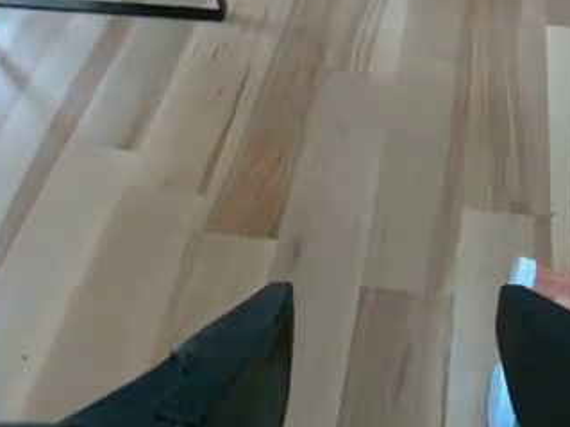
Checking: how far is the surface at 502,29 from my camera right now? I'd say 34.4 cm.
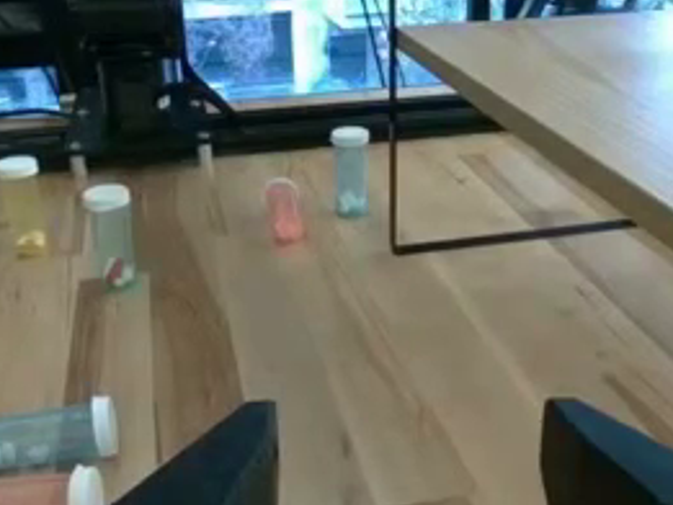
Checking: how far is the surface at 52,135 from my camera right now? I'd say 73.3 cm.
